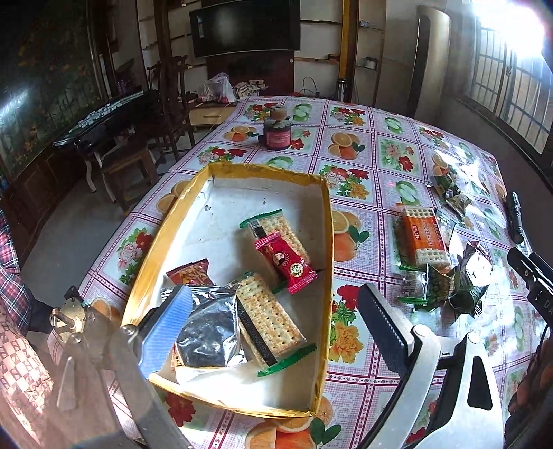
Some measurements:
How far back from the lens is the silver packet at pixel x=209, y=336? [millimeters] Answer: Roughly 158mm from the viewpoint.
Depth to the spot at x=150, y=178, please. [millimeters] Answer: 1368mm from the camera.
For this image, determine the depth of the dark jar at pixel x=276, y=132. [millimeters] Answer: 387mm, roughly.
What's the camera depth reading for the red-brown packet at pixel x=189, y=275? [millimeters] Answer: Estimated at 198mm.
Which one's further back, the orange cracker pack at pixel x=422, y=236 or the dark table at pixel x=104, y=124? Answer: The dark table lies farther out.
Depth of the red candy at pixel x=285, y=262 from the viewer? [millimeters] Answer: It's about 204mm away.
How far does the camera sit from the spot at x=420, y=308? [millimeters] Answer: Roughly 196mm from the viewpoint.
